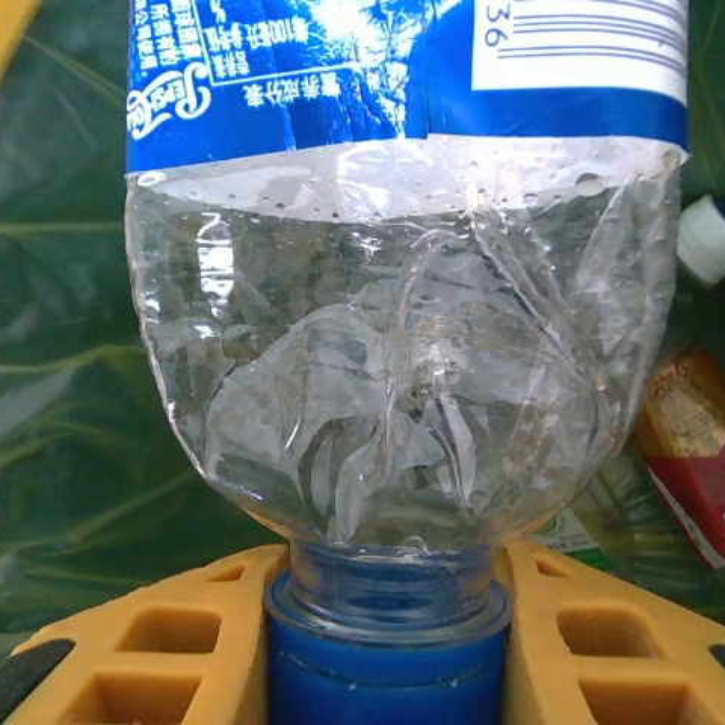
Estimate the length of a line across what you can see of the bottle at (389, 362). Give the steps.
True span ~ 6.3 cm
Endpoints: (153, 362), (648, 362)
Apparent span = 648 - 153 = 495 px
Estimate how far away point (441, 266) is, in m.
0.07
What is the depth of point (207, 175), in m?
0.07
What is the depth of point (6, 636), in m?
0.11
